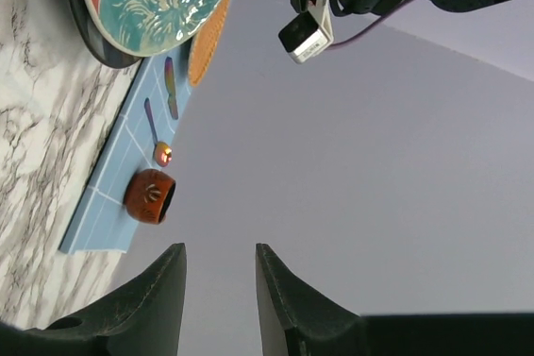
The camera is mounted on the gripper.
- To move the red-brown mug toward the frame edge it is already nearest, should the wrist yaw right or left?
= right
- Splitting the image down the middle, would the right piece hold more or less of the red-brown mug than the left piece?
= less
